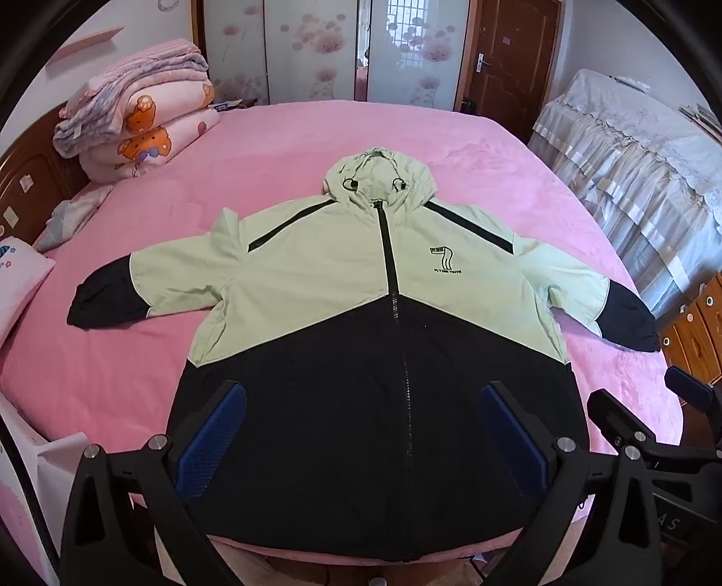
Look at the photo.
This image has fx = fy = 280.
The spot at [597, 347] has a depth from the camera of 359 millimetres.
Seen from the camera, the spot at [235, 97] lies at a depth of 1684 millimetres.
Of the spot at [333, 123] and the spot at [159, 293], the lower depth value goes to the spot at [159, 293].
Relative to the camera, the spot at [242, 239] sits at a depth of 476 millimetres.
